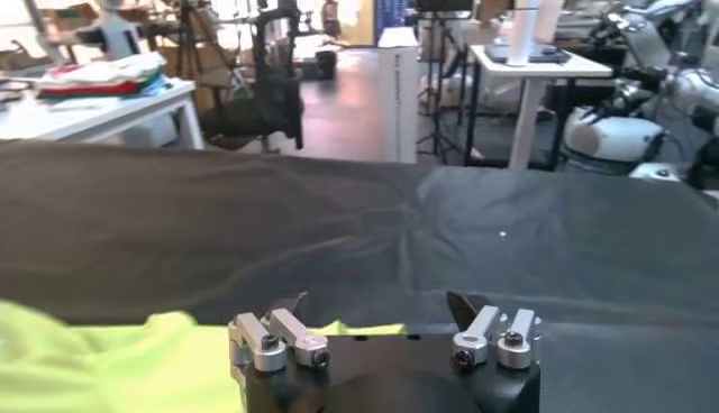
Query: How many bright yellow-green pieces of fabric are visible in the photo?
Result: One
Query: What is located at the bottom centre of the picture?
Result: It is a black robotic gripper with silver metal linkages.
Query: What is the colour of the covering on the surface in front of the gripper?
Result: Black or dark grey
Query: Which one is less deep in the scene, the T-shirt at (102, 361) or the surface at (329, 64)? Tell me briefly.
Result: The T-shirt at (102, 361) is nearer the lens.
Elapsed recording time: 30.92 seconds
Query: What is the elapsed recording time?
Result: The elapsed recording time is 30.92 seconds.
